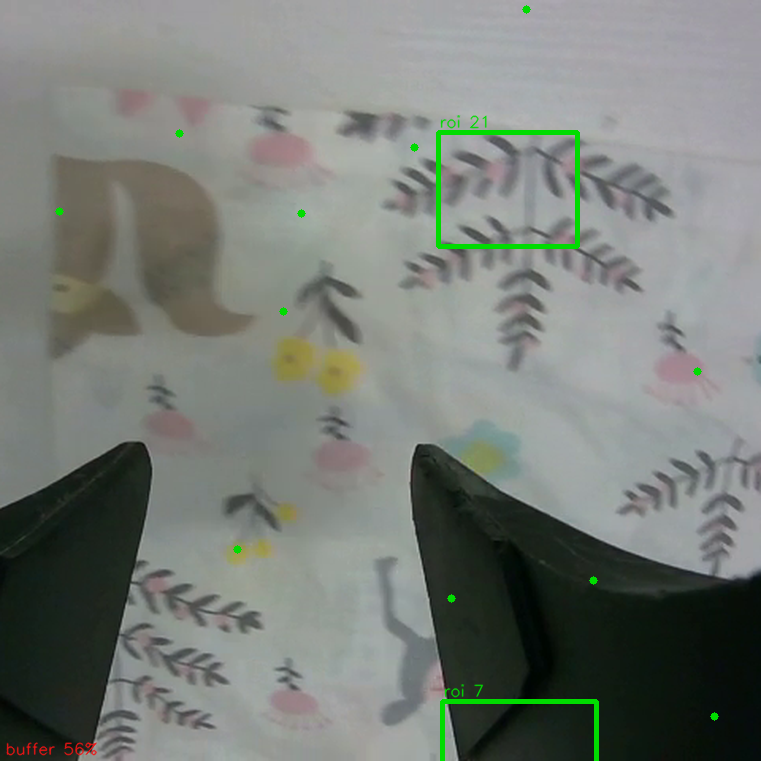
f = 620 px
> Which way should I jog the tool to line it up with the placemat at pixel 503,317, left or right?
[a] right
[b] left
[a] right
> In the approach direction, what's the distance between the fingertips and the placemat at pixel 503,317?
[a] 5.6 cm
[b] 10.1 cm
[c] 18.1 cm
[a] 5.6 cm
